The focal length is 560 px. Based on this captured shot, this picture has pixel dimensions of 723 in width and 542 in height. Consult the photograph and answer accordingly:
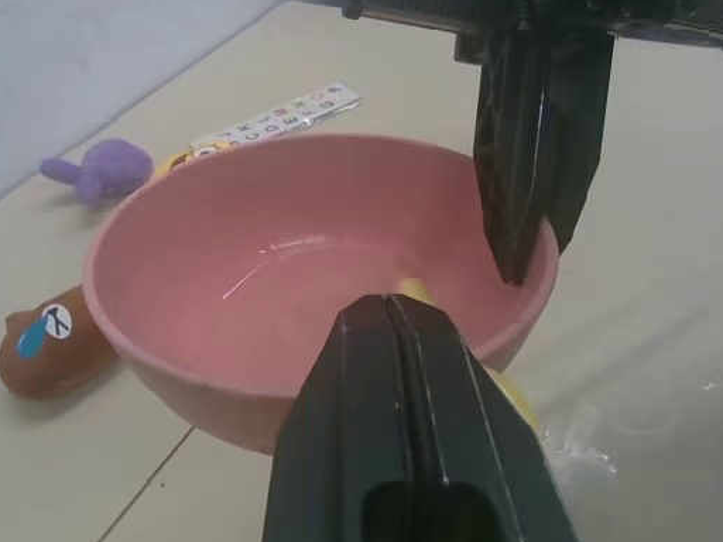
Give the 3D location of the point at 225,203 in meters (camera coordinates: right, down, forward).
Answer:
(-0.049, -0.024, 0.199)

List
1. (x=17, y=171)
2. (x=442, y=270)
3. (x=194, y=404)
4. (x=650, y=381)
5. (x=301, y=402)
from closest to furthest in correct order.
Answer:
(x=301, y=402), (x=194, y=404), (x=442, y=270), (x=650, y=381), (x=17, y=171)

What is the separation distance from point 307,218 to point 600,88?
109 millimetres

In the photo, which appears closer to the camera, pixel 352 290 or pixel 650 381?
pixel 352 290

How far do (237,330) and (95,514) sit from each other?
0.732 feet

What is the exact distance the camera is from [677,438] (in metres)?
0.315

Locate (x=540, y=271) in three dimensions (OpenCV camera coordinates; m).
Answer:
(0.043, 0.000, 0.135)

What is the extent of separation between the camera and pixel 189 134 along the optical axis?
25.22 inches

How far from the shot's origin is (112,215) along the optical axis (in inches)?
6.67

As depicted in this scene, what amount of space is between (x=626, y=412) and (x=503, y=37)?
266 millimetres

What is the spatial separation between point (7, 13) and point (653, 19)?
2.161 feet

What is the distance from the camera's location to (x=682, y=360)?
0.350 m

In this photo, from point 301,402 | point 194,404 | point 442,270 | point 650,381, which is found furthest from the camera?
point 650,381

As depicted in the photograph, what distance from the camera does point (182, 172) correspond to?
19.2cm

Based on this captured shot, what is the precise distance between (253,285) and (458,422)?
145 mm

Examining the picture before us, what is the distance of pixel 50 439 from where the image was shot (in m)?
0.366

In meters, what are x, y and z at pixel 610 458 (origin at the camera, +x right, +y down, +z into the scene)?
(0.140, 0.105, 0.312)

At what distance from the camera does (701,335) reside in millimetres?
361

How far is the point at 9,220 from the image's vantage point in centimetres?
56.1

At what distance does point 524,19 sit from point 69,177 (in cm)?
55.4

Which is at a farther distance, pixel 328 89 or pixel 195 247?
pixel 328 89

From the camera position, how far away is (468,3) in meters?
0.147

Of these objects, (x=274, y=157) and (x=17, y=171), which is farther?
(x=17, y=171)
